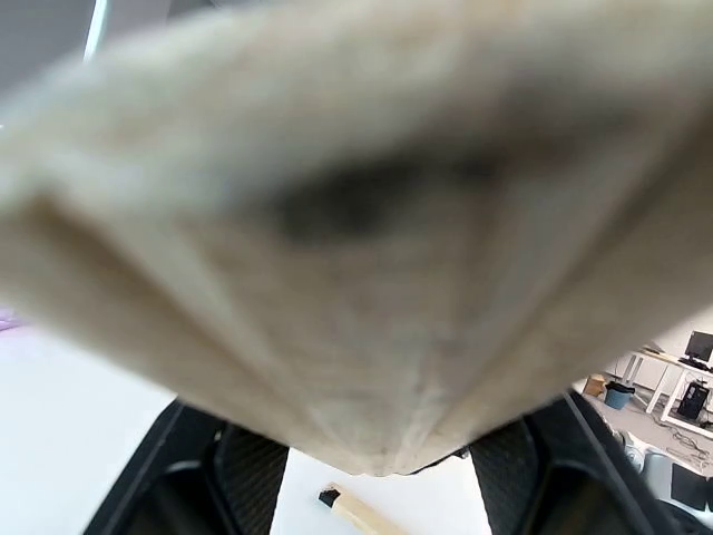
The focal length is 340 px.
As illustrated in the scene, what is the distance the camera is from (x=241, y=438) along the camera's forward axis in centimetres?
6.2

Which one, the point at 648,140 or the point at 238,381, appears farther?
the point at 238,381

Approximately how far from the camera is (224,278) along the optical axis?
43 millimetres

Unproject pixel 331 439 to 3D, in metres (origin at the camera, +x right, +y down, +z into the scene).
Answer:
(-0.007, 0.030, 0.068)

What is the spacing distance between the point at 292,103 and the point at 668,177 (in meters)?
0.040

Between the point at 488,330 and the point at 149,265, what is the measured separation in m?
0.045

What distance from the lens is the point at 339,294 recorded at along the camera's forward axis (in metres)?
0.044

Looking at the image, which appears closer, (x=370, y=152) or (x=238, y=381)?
(x=370, y=152)

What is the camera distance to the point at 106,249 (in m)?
0.039

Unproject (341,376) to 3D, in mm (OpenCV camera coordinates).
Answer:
(-4, 14, 54)

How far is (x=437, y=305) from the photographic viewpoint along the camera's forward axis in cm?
4.5

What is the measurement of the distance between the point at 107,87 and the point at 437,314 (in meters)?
0.048

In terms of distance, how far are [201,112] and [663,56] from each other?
4.7 cm

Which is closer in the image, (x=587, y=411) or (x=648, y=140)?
(x=648, y=140)

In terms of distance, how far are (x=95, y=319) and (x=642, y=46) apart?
70mm

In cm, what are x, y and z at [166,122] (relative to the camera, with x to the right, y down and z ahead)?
(-2.2, -1.8, 3.7)

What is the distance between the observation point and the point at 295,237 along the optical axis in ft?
0.131

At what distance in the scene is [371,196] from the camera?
1.48 inches

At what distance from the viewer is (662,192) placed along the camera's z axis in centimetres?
3.6

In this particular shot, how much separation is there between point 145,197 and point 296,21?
2.5 cm

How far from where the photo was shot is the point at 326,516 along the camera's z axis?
368 mm
